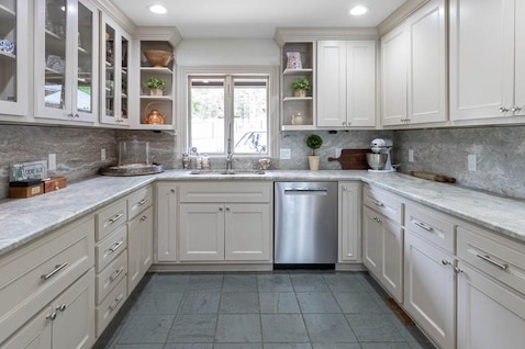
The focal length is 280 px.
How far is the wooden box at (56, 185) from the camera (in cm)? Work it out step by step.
Edge pixels: (42, 186), (67, 180)
Real size ≈ 17.1 cm
Size in pixels = √((67 - 42)² + (186 - 180)²) = 26 px
Distance from the camera = focal length · real size / size in pixels = 280 · 17.1 / 26 = 184.2 cm
